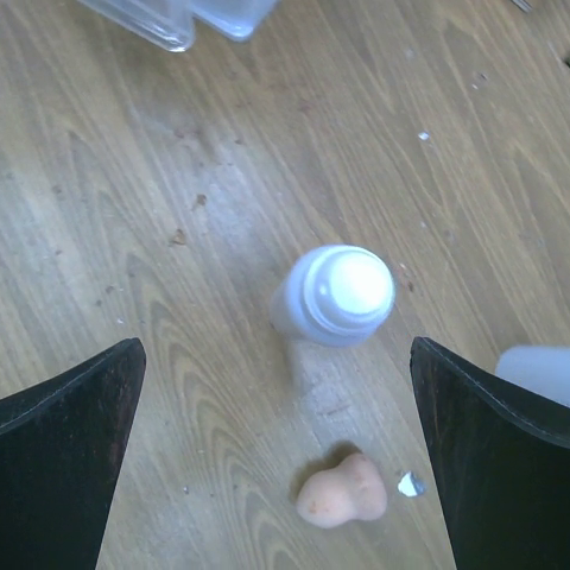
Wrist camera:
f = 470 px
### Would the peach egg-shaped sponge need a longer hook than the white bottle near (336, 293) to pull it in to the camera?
yes

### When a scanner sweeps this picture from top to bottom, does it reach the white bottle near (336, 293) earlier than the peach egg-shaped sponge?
yes

